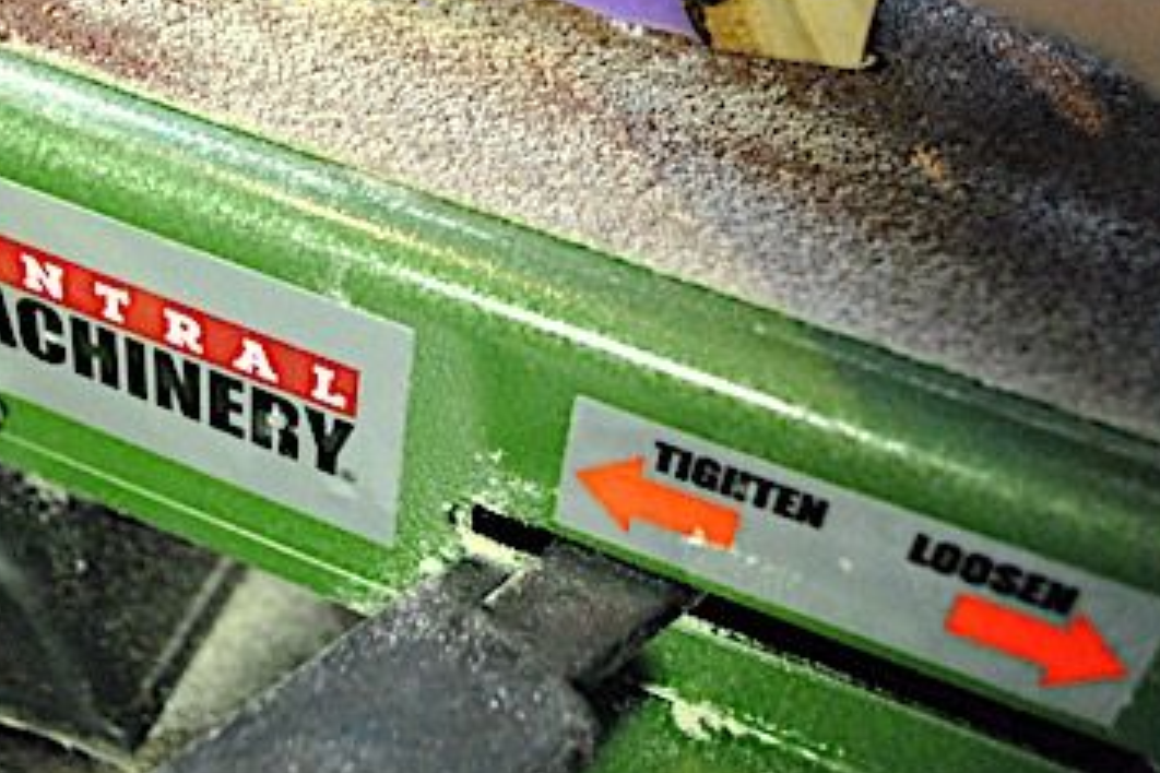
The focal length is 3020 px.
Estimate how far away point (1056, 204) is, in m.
0.329
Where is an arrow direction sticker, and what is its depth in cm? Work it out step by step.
Pixel: (863, 561)
Edges: (568, 463), (1151, 659)
Size in pixels = sqrt((1151 - 568)^2 + (659 - 463)^2) = 615 px
Physical size: about 6.4 cm
Depth = focal length * physical size / size in pixels = 3020 * 6.4 / 615 = 31.4 cm
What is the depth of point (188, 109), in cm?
33.7
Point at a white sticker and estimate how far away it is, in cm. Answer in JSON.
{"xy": [57, 306], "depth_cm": 35.0}
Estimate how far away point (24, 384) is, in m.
0.362
